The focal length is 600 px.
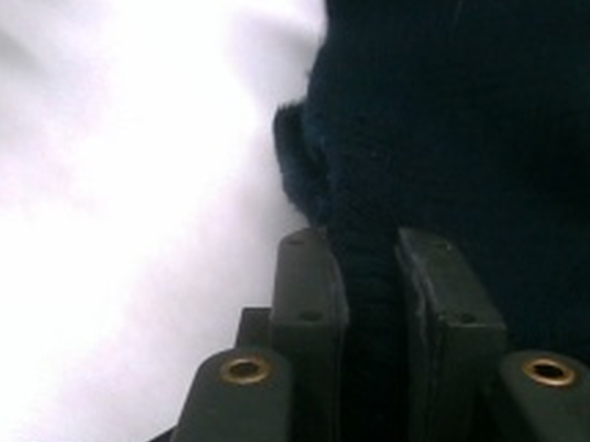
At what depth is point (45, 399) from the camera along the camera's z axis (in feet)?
0.420

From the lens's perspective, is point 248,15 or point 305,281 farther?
point 248,15

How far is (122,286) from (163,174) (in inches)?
1.67

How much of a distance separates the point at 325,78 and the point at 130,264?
3.02 inches

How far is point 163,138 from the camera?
0.190 metres

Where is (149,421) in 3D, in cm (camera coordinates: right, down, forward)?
(-3.1, 4.3, 12.7)

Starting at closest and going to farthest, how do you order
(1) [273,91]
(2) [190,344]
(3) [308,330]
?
(3) [308,330] → (2) [190,344] → (1) [273,91]

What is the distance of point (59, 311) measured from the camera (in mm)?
143

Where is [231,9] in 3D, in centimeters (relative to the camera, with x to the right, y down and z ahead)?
(-2.5, -8.5, 24.9)

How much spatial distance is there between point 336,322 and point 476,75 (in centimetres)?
12.7

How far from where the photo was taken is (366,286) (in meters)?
0.095

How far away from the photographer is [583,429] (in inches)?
2.36

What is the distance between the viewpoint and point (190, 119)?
0.198 metres

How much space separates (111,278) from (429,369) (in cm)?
9.8

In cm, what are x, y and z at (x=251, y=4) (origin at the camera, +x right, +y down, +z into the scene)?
(-1.8, -8.9, 25.3)

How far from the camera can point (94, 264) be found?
15.4cm

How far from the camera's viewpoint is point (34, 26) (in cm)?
22.6

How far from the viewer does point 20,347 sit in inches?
5.35

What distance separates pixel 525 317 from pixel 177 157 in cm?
11.0

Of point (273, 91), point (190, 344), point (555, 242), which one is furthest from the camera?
point (273, 91)

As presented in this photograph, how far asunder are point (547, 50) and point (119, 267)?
144 millimetres

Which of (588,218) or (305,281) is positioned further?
(588,218)
